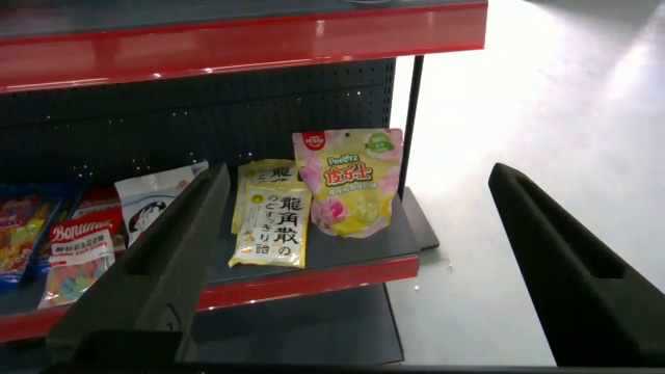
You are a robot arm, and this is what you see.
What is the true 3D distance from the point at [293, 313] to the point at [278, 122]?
0.535 m

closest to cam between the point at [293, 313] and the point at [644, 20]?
the point at [293, 313]

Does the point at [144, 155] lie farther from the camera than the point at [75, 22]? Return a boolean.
true

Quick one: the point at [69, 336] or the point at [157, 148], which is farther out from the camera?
the point at [157, 148]

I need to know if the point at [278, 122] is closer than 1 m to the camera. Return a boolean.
true

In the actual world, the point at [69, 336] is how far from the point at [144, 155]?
0.765 m

